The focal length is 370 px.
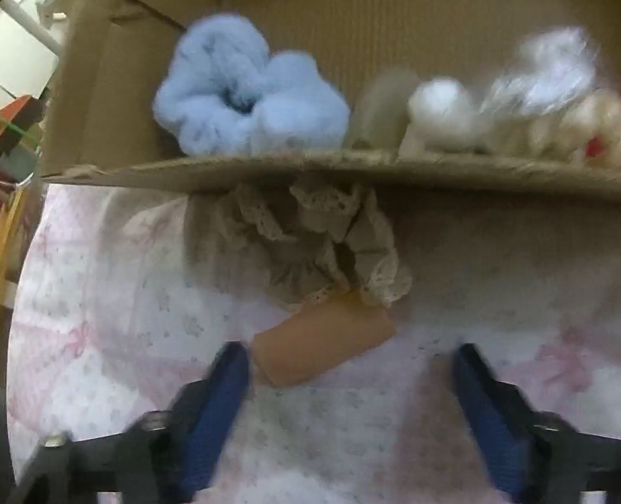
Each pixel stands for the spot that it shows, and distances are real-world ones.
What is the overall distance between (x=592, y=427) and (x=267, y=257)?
0.144 m

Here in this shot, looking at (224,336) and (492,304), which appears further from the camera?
(224,336)

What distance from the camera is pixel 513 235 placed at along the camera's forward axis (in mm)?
115

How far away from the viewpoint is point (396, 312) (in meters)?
0.130

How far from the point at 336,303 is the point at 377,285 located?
0.029 meters

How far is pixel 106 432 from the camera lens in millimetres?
145

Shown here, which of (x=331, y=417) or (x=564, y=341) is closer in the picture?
(x=564, y=341)

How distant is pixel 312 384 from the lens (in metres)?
0.134

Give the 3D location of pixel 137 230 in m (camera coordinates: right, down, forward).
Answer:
(-0.096, -0.012, 0.187)

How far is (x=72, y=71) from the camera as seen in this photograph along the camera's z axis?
118 millimetres

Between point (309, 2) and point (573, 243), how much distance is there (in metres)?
0.181

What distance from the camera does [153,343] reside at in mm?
161

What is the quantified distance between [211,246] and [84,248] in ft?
0.358

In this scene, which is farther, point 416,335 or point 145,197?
point 145,197

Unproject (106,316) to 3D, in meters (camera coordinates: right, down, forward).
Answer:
(-0.113, 0.035, 0.177)

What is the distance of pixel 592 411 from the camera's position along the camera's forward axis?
0.090m

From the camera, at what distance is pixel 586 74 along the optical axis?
3.27 inches
